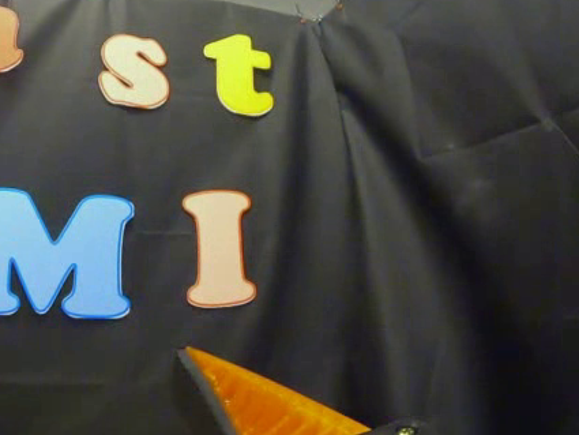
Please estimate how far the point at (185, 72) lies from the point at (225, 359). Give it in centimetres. 80.6
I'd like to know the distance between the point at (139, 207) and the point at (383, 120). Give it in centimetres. 64.7
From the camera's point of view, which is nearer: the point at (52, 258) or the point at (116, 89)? point at (52, 258)
